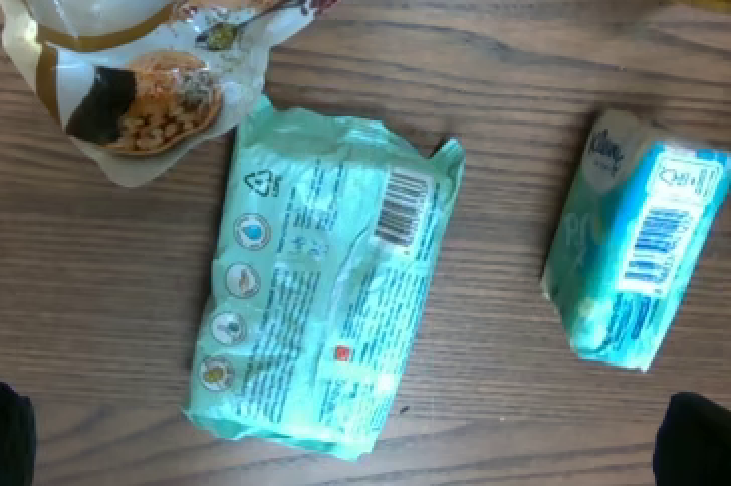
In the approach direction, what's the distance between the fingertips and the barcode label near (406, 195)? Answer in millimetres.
Approx. 124 millimetres.
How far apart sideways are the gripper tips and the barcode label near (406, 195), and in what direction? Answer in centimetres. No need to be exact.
2 centimetres right.
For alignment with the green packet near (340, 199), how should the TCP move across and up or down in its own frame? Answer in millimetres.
1 millimetre right, 27 millimetres down.
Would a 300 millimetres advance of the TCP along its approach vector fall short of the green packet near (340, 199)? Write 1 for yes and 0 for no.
0
